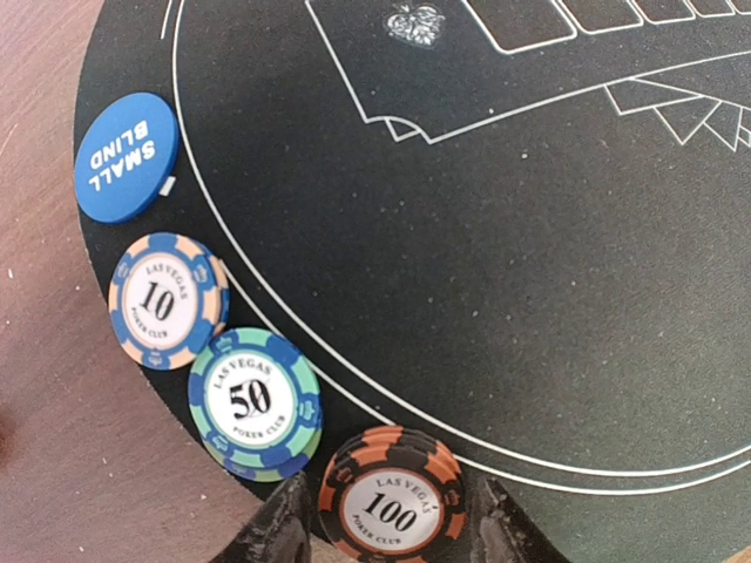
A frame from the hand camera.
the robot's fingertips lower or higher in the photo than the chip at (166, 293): Lower.
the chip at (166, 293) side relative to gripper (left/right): Left.
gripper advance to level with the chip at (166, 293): 2.8 centimetres.
